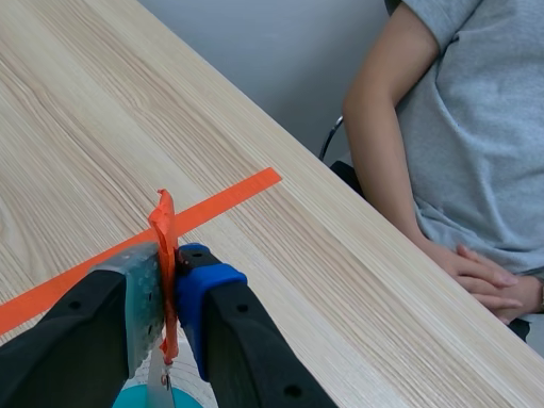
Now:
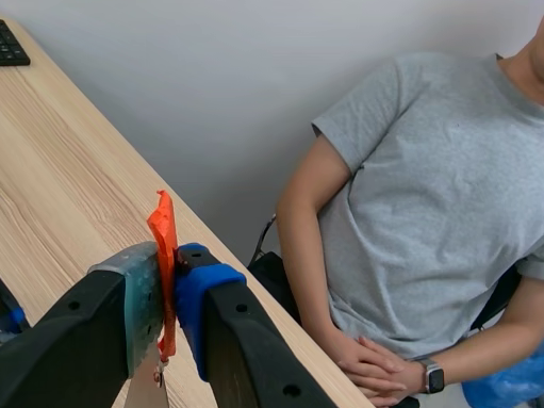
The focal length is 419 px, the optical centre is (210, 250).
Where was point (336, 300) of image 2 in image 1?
[424, 208]
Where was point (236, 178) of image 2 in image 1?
[291, 84]
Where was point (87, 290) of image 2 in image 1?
on the gripper
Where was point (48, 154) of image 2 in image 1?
[68, 37]
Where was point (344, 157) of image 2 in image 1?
[431, 27]
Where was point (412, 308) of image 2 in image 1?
[525, 210]
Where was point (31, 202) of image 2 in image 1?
[50, 88]
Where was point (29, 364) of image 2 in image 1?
on the gripper
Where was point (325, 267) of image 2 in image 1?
[408, 170]
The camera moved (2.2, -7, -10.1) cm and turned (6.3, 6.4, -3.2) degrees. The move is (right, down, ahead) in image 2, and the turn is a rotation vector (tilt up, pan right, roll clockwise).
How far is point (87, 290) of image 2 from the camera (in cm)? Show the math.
In image 1: it moves with the camera, so can't triangulate
Depth by eye ≈ 9.4 cm
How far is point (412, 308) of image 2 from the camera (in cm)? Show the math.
In image 1: (525, 210)
Lens distortion: too large to triangulate
Depth by eye ≈ 73.5 cm
